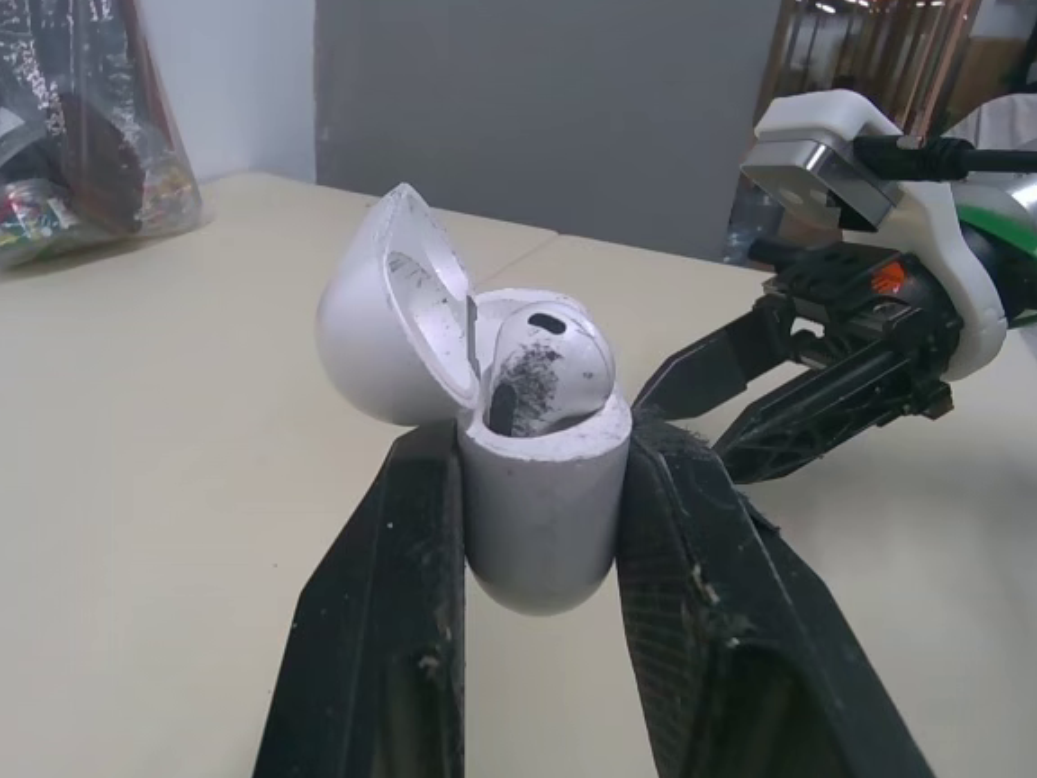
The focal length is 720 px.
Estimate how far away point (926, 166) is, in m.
0.194
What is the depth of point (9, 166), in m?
0.464
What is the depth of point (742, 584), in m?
0.062
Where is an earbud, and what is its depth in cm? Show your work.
Position in the image: (553, 370)
Opposite edges: (550, 303), (550, 431)
Apparent span = 431 - 303 = 128 px
Actual span ≈ 1.5 cm
Depth = focal length × actual span / apparent span = 720 × 1.5 / 128 = 8.4 cm
